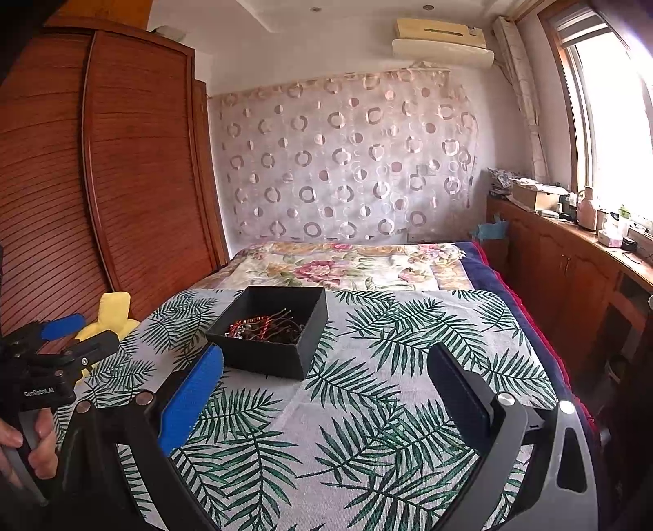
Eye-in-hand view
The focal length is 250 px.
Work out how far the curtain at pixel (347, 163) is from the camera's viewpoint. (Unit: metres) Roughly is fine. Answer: 1.93
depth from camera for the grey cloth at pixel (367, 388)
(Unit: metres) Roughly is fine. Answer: 0.25
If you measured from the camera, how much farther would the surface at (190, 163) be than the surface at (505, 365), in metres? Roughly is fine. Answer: 0.91
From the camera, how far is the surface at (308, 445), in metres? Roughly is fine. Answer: 0.20
